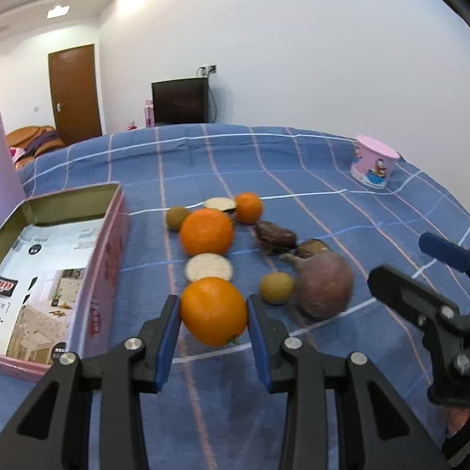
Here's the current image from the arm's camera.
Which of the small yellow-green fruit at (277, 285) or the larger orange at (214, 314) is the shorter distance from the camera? Depth-wise, of the small yellow-green fruit at (277, 285) and the larger orange at (214, 314), the nearer is the larger orange.
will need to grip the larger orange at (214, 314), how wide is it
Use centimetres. The breadth of the larger orange at (214, 314) is about 3.3 cm.
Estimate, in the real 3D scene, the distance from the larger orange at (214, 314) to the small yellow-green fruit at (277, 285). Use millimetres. The actual distance between the larger orange at (214, 314) and the small yellow-green fruit at (277, 285) is close to 67 mm.
